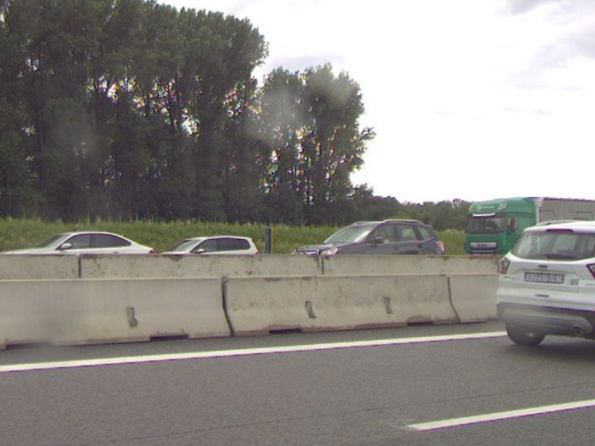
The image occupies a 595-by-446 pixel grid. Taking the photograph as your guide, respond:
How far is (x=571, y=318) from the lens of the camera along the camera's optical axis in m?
9.84

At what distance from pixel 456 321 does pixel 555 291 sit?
109cm

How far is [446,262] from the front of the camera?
974 cm

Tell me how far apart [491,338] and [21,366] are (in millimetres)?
6242

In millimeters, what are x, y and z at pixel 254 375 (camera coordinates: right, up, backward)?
(-443, -1442, -8028)

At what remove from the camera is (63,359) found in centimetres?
824

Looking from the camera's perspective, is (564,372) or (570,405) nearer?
(570,405)

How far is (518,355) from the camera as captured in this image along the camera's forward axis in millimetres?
9579

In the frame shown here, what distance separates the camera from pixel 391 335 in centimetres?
1052

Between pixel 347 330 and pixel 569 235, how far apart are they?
302 cm

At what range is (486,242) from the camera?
9.42m

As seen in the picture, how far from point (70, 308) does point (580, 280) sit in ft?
19.5

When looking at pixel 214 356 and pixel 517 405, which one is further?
pixel 214 356

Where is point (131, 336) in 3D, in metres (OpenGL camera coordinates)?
(-2.11, -1.39, -10.10)

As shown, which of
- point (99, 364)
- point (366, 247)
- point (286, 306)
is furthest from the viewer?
point (366, 247)

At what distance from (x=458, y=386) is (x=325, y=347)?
2385 millimetres

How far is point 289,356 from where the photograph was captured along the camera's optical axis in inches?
361

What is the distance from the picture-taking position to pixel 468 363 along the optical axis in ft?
30.7

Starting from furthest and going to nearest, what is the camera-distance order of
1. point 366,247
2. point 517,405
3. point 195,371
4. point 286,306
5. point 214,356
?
1. point 366,247
2. point 286,306
3. point 214,356
4. point 195,371
5. point 517,405

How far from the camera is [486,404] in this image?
7.18 metres

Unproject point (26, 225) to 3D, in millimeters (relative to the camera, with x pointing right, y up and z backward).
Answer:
(-17302, -161, -49790)

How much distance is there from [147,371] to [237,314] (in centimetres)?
370

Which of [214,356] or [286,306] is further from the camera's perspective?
[286,306]
